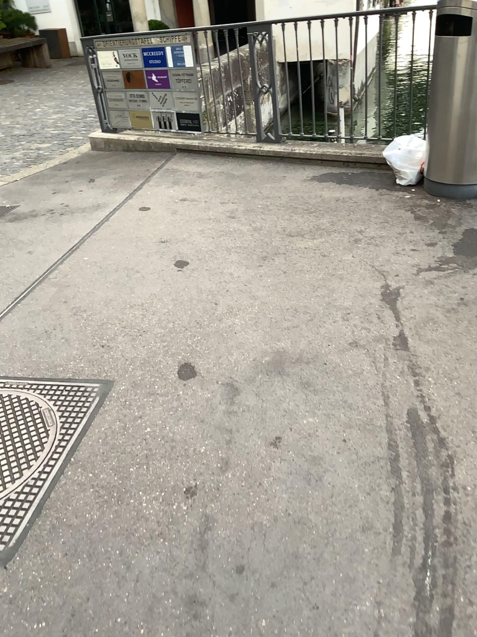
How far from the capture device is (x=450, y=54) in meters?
3.22

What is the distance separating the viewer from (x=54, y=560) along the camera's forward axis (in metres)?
1.52

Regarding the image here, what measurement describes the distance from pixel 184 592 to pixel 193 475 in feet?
1.31

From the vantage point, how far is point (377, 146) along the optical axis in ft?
15.2

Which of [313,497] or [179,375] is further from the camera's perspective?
[179,375]

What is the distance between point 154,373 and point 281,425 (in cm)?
63

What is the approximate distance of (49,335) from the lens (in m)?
2.57

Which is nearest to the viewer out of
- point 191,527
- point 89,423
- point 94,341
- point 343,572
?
point 343,572

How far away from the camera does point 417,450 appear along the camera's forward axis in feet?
5.69

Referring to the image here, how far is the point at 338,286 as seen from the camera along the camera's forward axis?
273 centimetres

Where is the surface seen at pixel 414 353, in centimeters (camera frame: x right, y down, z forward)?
(73, 15, 218)

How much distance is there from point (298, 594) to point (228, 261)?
204cm

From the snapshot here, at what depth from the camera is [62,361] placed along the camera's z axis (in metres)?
2.38

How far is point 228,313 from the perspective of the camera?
2602 millimetres

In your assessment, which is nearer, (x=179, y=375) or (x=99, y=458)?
(x=99, y=458)

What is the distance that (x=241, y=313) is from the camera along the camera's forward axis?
2.59 metres

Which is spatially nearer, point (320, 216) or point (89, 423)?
point (89, 423)

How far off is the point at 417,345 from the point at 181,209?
7.58ft

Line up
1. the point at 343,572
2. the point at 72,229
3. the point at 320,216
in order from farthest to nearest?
the point at 72,229, the point at 320,216, the point at 343,572

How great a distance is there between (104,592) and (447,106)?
326cm

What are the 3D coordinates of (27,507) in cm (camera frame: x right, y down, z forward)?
(-68, 61, 169)

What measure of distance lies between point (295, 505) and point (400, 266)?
1.65m

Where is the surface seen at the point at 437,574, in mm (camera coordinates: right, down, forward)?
(513, 669, 1371)
